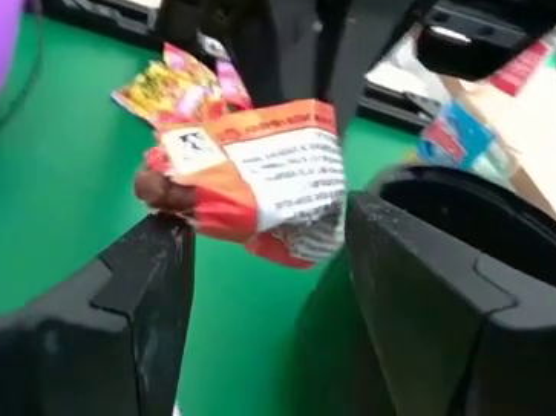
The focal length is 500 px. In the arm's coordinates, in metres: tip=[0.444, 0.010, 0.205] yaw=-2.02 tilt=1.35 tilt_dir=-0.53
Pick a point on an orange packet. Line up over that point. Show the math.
Orange packet: pixel (256, 156)
Spot straight below the gripper: (265, 222)
Gap right in the image ≈ -0.008 m
Gap up in the image ≈ 0.005 m
Image right, in the arm's axes = (cos(yaw), sin(yaw)) = (cos(-2.02), sin(-2.02)) = (-0.434, -0.901)
Image up, in the arm's axes = (-sin(yaw), cos(yaw)) = (0.901, -0.434)
Move = gap right * image right + gap up * image up = -0.008 * (-0.434, -0.901) + 0.005 * (0.901, -0.434) = (0.008, 0.005) m
Goal = tip + move = (0.444, 0.010) + (0.008, 0.005) = (0.452, 0.015) m
Length of the move = sqrt(0.008^2 + 0.005^2) = 0.009 m
Lined up before the move (within 0.02 m)? 0.009 < 0.02, so yes
